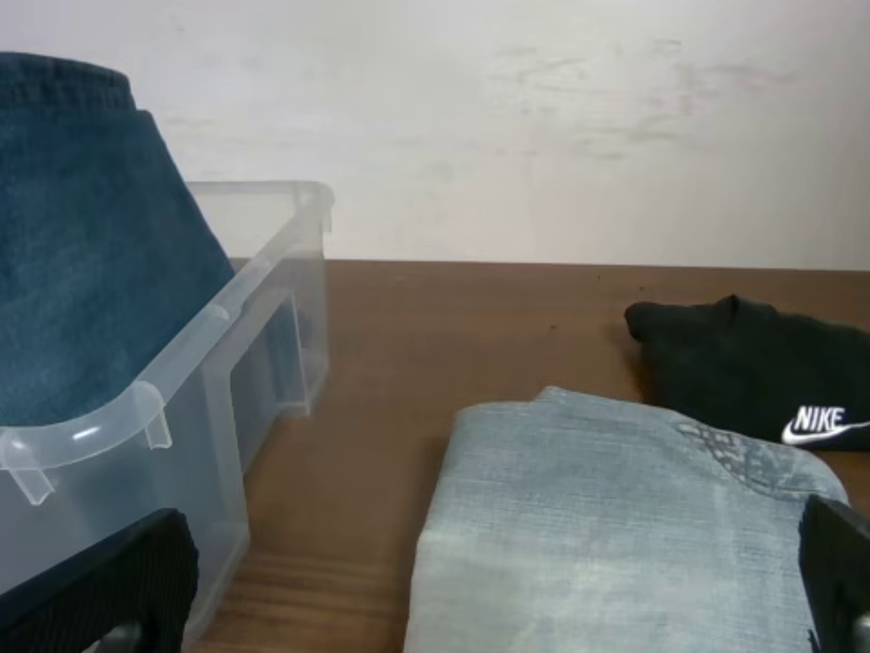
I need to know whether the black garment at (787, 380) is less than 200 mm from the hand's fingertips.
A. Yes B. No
B.

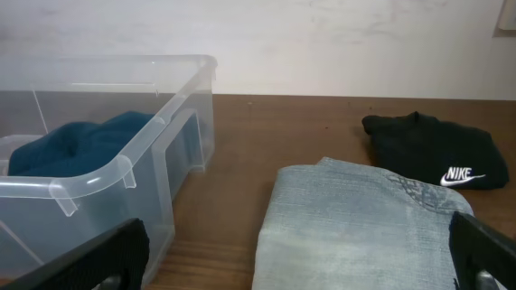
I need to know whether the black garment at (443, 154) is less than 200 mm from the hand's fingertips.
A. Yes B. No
B.

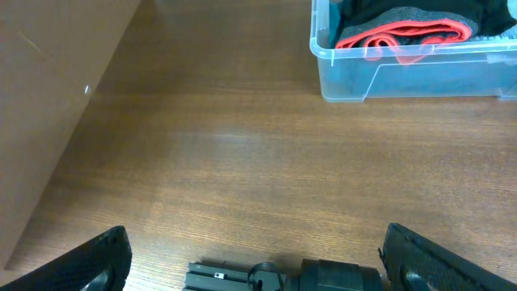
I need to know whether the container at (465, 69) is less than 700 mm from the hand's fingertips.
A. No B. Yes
B.

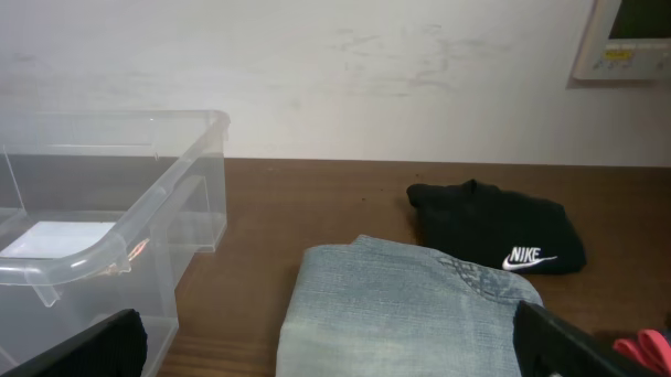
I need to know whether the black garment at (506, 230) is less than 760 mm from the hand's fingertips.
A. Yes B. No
A.

